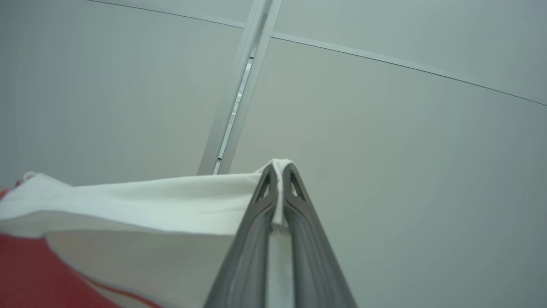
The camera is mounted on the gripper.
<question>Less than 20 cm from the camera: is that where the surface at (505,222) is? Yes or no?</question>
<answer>No.</answer>
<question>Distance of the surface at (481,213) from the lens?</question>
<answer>About 47.8 cm.</answer>
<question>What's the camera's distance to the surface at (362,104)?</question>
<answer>About 50.6 cm.</answer>
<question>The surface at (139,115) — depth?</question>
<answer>About 54.5 cm.</answer>
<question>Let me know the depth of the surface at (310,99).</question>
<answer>About 51.5 cm.</answer>
